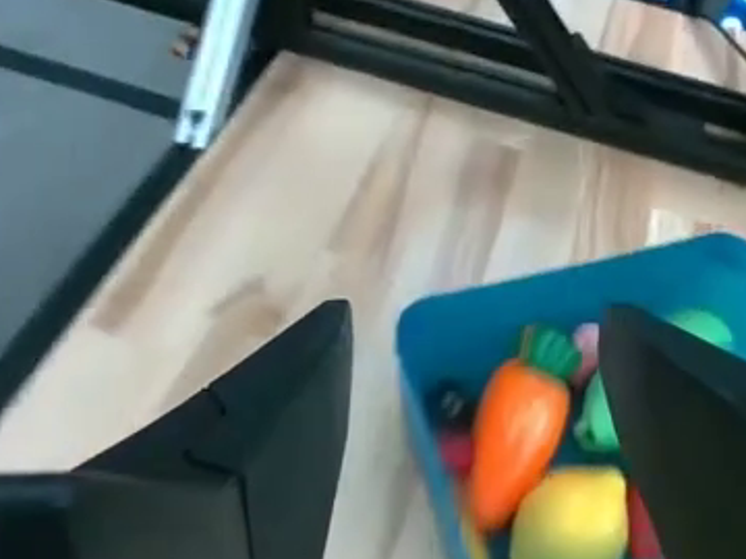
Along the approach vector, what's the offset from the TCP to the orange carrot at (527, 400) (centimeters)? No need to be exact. 14 centimeters
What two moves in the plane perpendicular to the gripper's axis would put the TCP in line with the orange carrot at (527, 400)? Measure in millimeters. right: 31 millimeters; down: 119 millimeters
